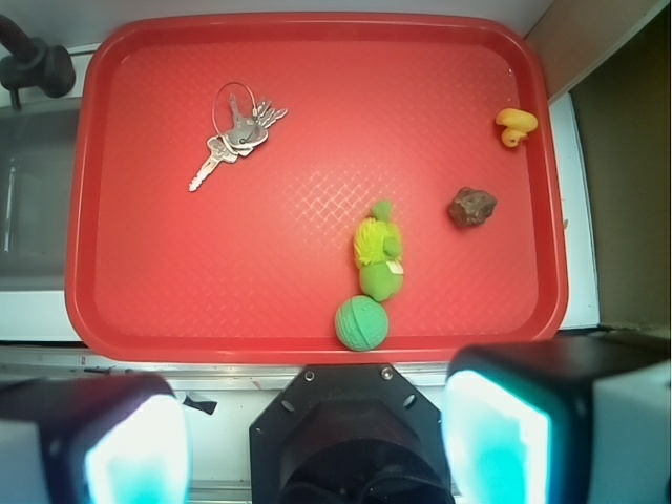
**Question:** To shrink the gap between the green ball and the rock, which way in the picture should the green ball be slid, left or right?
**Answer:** right

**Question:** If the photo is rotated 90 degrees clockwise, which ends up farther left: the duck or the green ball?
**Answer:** the green ball

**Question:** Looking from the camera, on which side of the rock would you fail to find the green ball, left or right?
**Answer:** right

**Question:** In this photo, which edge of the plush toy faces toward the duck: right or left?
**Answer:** right

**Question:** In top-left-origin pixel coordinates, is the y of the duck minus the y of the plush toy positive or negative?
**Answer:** negative

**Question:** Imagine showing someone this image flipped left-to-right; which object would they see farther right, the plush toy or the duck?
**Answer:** the plush toy

